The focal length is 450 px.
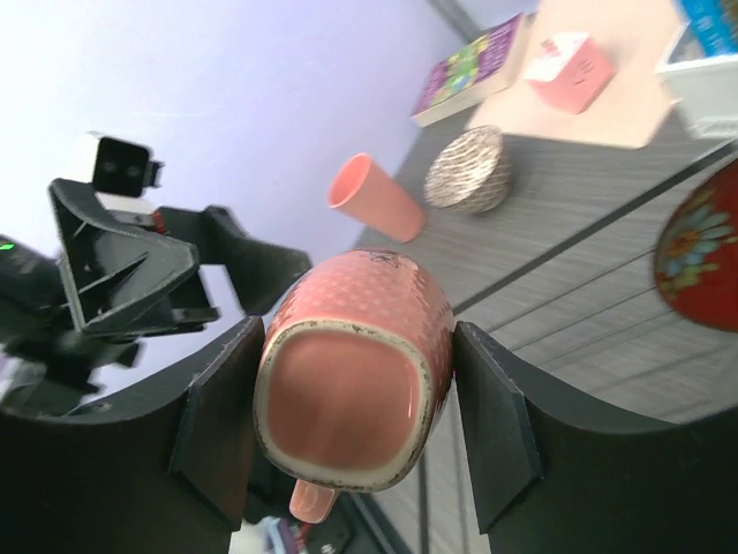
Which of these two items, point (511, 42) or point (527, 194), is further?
point (511, 42)

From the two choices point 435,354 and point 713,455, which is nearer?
point 713,455

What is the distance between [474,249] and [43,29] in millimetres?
614

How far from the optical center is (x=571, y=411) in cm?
7.4

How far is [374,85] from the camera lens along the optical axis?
30.97 inches

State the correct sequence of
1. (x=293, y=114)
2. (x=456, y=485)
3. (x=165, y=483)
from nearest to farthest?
1. (x=165, y=483)
2. (x=456, y=485)
3. (x=293, y=114)

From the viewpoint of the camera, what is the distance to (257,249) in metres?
0.340

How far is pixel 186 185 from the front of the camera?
69.4 centimetres

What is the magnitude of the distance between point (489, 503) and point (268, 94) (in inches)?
28.43

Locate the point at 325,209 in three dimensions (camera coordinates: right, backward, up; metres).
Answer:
(-0.080, -0.805, 0.119)

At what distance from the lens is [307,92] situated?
739 mm

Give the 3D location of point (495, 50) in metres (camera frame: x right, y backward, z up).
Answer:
(0.190, -0.683, 0.344)

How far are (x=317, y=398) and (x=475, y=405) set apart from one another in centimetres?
4.3

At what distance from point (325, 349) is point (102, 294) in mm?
214

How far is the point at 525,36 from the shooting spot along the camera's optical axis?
0.662 metres

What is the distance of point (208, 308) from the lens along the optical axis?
1.118 ft

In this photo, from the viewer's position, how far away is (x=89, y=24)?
590 mm

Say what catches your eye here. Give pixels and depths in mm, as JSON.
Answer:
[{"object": "red flowered plate", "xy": [699, 248], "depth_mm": 254}, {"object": "patterned bowl", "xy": [466, 169], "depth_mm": 596}]
